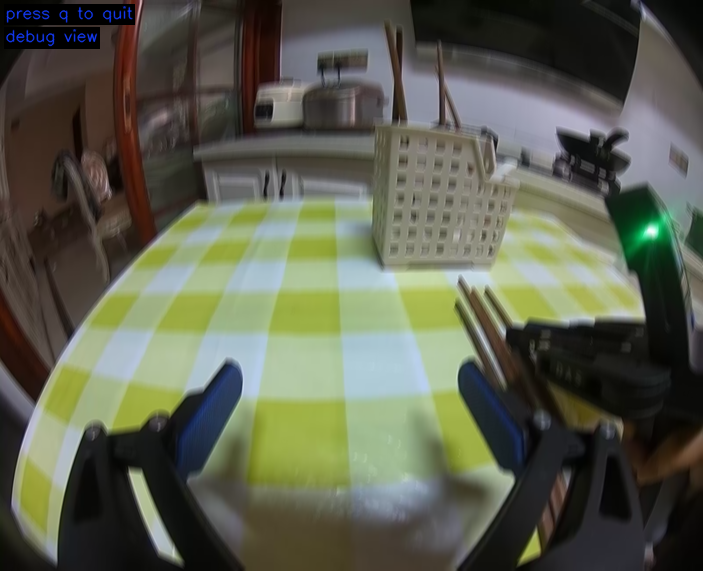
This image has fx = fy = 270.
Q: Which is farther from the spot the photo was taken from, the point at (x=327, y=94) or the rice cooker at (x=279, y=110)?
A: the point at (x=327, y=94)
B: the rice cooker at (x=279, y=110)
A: B
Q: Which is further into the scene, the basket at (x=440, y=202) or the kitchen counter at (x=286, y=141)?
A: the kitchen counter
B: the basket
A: A
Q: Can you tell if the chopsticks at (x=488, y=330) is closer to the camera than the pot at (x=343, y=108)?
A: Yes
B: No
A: A
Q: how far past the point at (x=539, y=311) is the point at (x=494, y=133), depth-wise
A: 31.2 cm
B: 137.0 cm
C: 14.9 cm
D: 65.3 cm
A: D
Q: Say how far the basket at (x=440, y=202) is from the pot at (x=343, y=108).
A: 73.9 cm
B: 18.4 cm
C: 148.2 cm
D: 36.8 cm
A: A
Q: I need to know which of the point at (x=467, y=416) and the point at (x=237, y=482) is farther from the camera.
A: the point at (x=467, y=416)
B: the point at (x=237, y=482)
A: A
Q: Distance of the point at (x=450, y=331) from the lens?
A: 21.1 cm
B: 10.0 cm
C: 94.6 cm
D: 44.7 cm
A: A
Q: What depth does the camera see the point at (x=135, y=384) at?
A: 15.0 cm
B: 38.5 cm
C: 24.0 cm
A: A
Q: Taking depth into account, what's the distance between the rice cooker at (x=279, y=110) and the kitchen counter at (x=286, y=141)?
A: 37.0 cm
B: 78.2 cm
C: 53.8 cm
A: A
